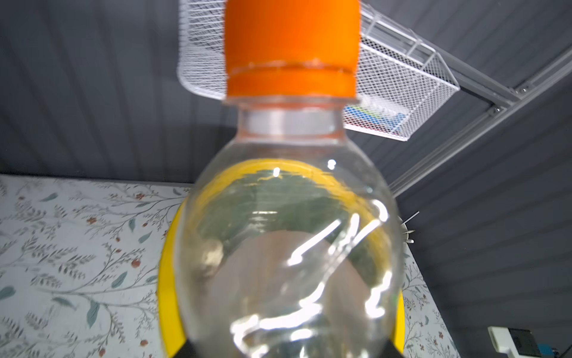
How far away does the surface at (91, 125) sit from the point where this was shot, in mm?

It's 374 mm away.

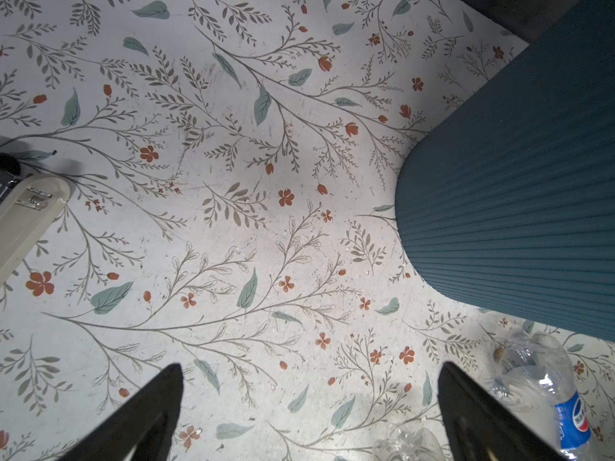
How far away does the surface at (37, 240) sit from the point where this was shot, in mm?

It's 207 mm away.

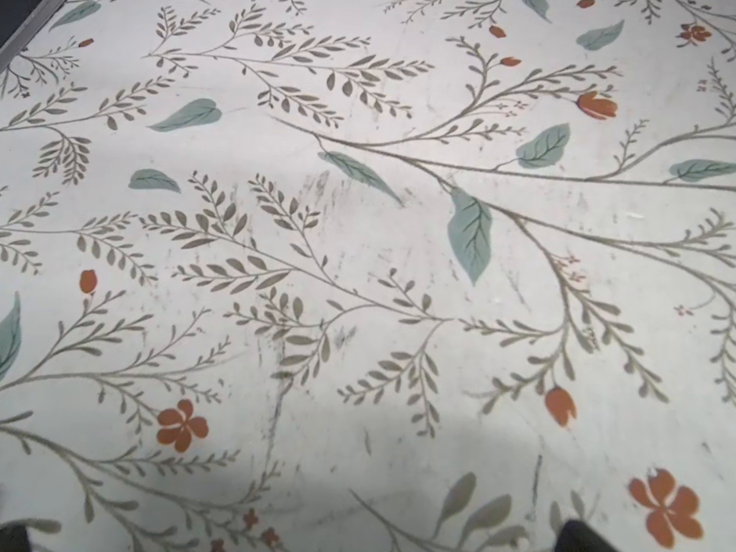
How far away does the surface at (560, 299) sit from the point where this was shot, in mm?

It's 180 mm away.

